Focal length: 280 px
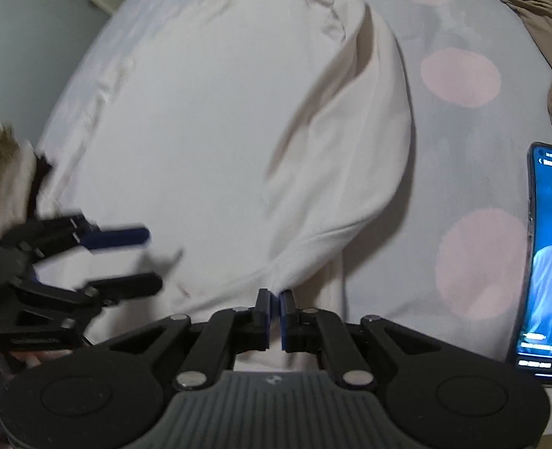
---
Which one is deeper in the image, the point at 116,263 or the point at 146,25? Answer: the point at 146,25
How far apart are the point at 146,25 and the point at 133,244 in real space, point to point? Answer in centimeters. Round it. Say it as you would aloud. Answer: sixty-seven centimetres
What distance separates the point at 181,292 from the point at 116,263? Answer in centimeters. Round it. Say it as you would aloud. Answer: twelve centimetres
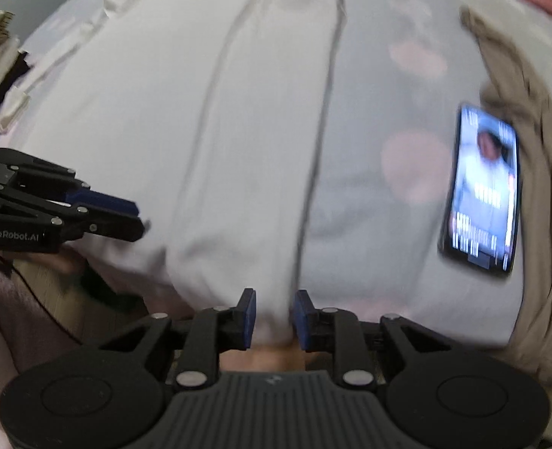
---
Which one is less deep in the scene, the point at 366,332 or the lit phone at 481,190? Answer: the point at 366,332
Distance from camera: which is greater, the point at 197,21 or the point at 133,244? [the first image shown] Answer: the point at 197,21
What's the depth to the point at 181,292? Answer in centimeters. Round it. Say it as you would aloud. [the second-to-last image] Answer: twenty-four centimetres
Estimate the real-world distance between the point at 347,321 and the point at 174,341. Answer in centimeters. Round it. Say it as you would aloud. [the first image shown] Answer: thirteen centimetres
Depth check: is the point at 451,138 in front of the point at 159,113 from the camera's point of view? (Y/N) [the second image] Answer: Y
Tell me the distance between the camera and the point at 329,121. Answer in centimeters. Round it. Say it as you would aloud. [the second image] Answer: twenty-five centimetres
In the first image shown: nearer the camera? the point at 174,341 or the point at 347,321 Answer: the point at 174,341
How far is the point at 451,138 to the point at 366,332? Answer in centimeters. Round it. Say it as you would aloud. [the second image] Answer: twenty-four centimetres
